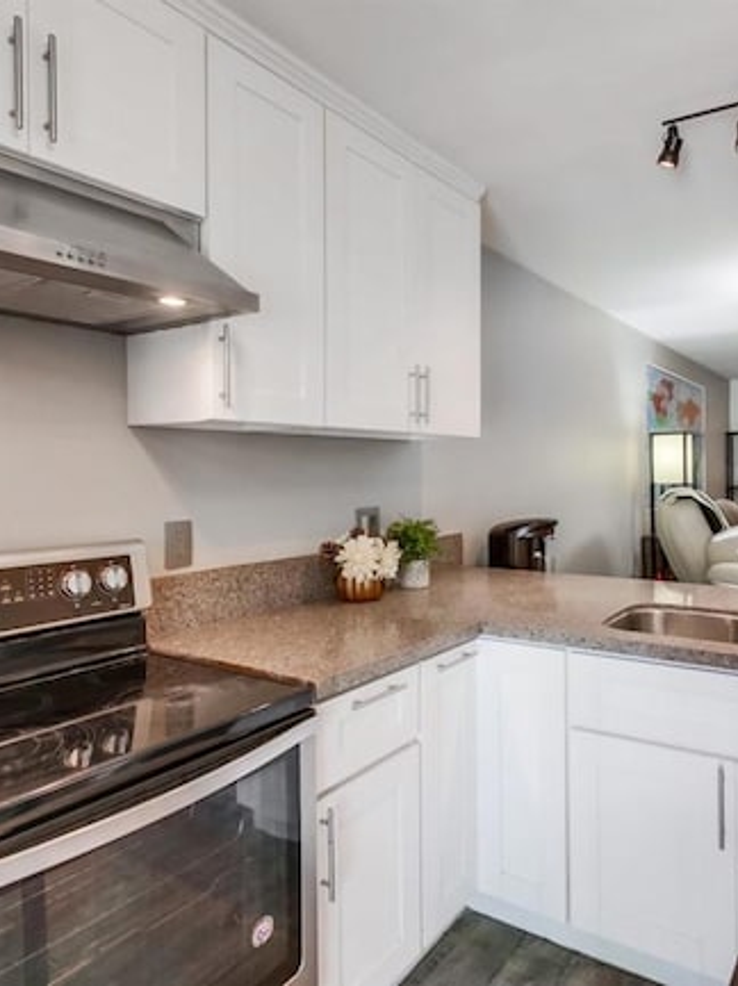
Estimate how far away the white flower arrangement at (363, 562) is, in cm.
217.8
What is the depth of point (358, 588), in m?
2.19
